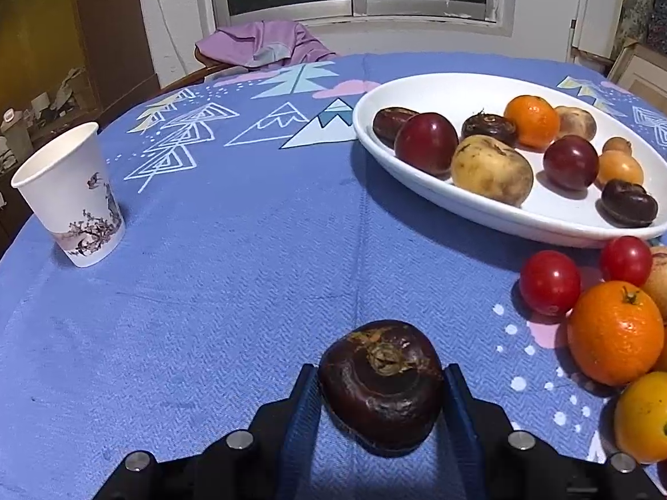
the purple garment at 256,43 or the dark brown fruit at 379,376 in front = dark brown fruit
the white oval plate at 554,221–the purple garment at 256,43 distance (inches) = 40
